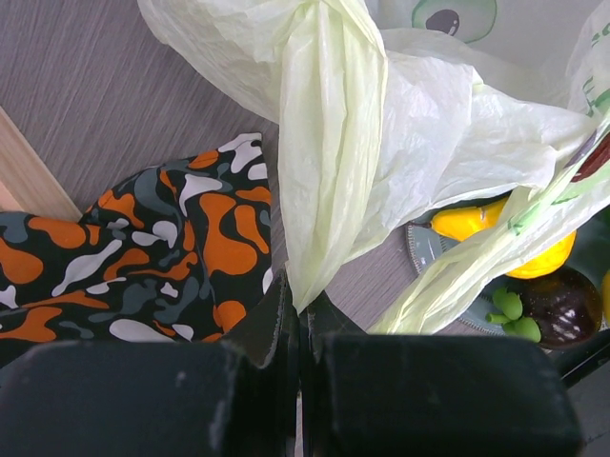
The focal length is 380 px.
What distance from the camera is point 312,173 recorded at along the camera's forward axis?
11.5 centimetres

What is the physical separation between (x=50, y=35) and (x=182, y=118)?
0.13m

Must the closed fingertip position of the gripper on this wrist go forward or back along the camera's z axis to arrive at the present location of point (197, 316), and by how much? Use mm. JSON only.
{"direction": "forward", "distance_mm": 121}

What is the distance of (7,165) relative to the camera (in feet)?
1.04

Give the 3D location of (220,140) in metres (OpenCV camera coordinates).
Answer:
(-0.074, -0.078, 0.322)

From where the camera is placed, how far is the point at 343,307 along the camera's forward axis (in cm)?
36.0

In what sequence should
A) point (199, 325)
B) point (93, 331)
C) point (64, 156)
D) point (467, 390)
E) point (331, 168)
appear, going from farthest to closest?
1. point (64, 156)
2. point (199, 325)
3. point (93, 331)
4. point (331, 168)
5. point (467, 390)

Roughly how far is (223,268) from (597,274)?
0.30 metres

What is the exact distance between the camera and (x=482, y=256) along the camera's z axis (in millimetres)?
144

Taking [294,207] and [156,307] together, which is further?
[156,307]

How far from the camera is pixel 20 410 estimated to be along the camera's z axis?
30 mm

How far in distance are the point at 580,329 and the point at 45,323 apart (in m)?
0.36

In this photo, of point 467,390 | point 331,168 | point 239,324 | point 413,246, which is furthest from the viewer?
point 413,246

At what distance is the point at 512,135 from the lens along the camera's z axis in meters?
0.15

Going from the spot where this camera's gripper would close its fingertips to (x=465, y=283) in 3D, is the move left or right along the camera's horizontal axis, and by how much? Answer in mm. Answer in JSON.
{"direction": "right", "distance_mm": 66}

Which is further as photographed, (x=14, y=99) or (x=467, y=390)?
(x=14, y=99)

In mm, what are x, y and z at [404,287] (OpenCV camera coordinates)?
(91, 52, 344)

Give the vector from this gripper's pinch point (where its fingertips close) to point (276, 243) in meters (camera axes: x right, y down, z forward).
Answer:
(-0.024, -0.006, 0.198)

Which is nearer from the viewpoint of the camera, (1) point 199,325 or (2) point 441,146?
(2) point 441,146

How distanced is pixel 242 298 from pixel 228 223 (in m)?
0.06

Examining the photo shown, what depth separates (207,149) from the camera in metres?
0.33

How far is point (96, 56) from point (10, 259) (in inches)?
7.03

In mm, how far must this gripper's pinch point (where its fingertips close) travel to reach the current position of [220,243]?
115

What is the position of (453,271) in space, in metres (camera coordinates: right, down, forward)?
(0.058, 0.016, 0.147)

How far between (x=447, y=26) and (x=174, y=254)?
0.28m

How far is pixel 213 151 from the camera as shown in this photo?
0.32 metres

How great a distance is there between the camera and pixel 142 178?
1.024ft
